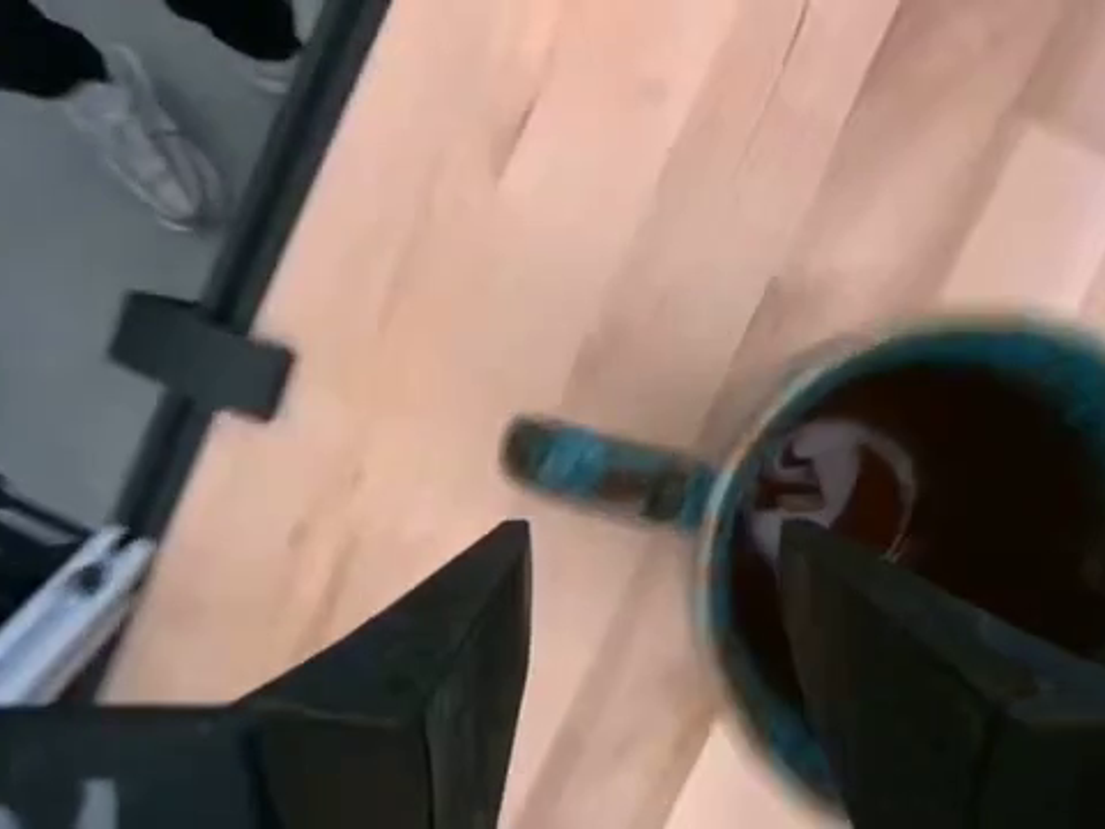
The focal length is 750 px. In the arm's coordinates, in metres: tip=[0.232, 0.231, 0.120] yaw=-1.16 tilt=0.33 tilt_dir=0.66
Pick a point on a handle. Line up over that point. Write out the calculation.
Handle: at (631, 480)
Where the gripper would land: (663, 507)
Offset right in the picture ≈ -0.006 m
Offset up in the picture ≈ 0.006 m
Picture right, in the arm's axes = (cos(yaw), sin(yaw)) = (cos(-1.16), sin(-1.16)) = (0.399, -0.917)
Picture up, in the arm's axes = (-sin(yaw), cos(yaw)) = (0.917, 0.399)
Move = offset right * picture right + offset up * picture up = -0.006 * (0.399, -0.917) + 0.006 * (0.917, 0.399) = (0.003, 0.008) m
Goal = tip + move = (0.232, 0.231) + (0.003, 0.008) = (0.235, 0.239) m
Length of the move = sqrt(0.003^2 + 0.008^2) = 0.009 m
Lined up to begin with (within 0.02 m)? 0.009 < 0.02, so yes
